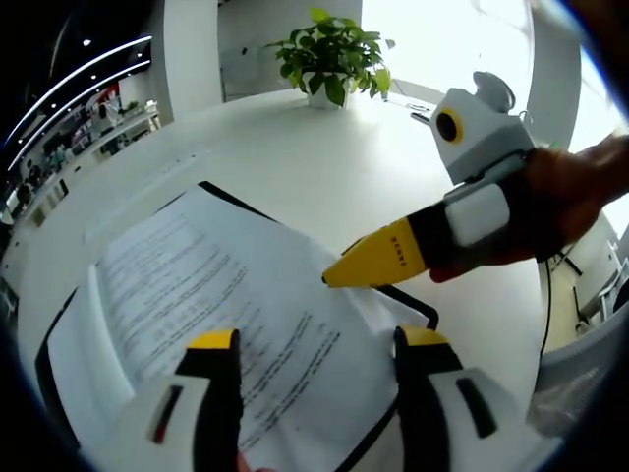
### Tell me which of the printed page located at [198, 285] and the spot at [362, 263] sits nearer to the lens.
The spot at [362, 263].

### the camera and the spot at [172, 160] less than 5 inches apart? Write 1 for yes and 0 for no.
0

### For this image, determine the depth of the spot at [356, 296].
Approximately 13.8 centimetres.

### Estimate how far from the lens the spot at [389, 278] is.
9.7 centimetres, roughly.

